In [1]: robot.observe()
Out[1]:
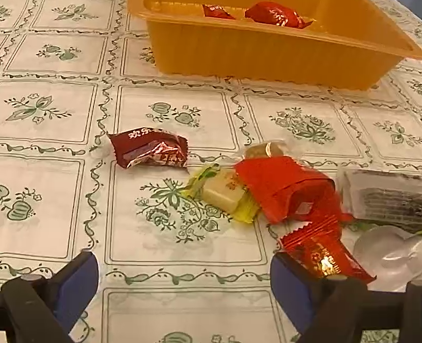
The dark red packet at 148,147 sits 0.231 m from the camera.
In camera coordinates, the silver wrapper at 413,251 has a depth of 0.197 m.
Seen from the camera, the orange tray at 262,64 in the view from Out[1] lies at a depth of 0.320 m.
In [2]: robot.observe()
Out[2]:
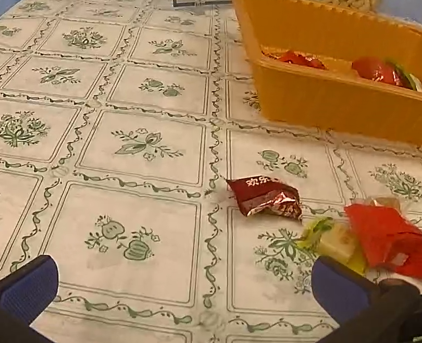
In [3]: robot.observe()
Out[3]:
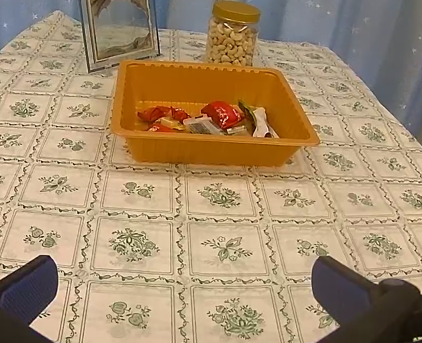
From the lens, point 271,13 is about 1.023 m away.
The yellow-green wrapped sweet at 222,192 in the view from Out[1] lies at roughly 0.221 m from the camera.
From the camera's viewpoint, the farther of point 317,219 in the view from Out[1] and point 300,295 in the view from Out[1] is point 317,219 in the view from Out[1].
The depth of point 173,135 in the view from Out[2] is 0.290 m.
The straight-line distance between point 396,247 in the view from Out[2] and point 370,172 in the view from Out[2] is 0.102 m.
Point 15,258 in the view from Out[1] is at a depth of 0.176 m.
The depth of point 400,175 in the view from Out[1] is 0.245 m.
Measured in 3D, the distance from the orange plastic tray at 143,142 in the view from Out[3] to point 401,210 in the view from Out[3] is 0.374 m.
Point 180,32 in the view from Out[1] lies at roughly 0.279 m from the camera.
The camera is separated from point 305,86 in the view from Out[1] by 0.348 m.
